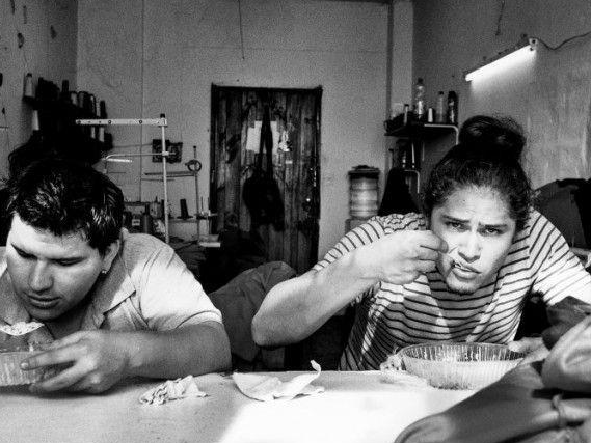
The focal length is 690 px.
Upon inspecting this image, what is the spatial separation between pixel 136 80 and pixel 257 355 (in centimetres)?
675

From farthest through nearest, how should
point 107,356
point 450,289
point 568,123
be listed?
1. point 568,123
2. point 450,289
3. point 107,356

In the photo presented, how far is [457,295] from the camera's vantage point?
2.08 meters

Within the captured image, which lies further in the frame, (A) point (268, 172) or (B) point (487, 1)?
(A) point (268, 172)

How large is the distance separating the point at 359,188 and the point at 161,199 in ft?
7.60

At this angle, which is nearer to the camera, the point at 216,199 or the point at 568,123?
the point at 568,123

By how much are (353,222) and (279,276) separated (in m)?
5.60

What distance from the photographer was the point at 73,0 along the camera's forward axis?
8135 millimetres

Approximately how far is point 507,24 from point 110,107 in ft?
15.8

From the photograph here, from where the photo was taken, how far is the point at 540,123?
503 cm

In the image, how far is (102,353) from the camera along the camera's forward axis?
1.39 meters

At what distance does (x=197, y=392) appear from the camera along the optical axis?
56.4 inches

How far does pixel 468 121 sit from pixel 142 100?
21.1 ft

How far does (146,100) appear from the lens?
8.38 metres

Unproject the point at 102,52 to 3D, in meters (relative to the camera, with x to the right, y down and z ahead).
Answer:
(-2.32, -2.03, 8.38)

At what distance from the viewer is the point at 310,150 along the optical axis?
8582 millimetres

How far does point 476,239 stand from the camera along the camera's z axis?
1906 mm

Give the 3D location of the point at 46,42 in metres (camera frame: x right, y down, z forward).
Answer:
(-2.57, -1.85, 7.18)

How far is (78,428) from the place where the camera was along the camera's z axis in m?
1.22

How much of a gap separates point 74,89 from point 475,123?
22.4ft

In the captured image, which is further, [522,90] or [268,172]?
[268,172]

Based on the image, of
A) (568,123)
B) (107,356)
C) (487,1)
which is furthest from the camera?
(487,1)

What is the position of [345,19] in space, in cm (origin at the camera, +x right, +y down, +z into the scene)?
(62, -250, 865)
